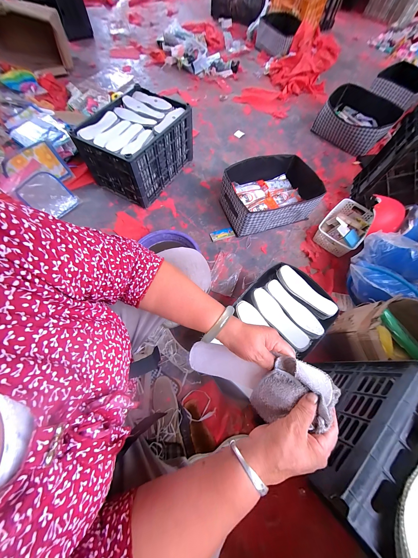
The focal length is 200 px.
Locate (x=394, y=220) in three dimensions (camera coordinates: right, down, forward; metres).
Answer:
(0.838, -0.266, 0.885)

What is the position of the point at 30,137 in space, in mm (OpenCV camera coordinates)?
(-1052, -837, 1159)

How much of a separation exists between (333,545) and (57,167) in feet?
6.319

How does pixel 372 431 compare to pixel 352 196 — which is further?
pixel 352 196

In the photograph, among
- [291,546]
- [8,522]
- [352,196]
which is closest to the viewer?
[8,522]

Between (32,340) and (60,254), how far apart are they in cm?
8.8

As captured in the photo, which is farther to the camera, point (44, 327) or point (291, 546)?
point (291, 546)

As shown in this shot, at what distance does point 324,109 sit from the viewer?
1.288 m

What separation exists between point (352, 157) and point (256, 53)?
4.848 feet

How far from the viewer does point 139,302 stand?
0.333 m

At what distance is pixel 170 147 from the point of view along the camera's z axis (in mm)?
1017

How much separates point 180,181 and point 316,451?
1.266 metres

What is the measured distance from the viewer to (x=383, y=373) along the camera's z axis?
0.403m

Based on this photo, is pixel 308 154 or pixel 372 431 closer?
pixel 372 431

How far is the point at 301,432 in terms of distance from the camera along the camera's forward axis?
0.782 feet

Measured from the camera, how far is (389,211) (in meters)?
0.886

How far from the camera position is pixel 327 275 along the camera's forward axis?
36.52 inches

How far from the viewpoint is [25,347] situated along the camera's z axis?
173mm

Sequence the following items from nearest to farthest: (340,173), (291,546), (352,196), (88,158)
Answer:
(291,546), (88,158), (352,196), (340,173)

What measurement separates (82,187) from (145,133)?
0.520 meters

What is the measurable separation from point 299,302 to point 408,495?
1.598 ft

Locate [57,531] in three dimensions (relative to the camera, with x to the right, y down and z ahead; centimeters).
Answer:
(-13.2, 22.0, 17.1)

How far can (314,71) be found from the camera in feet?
5.435
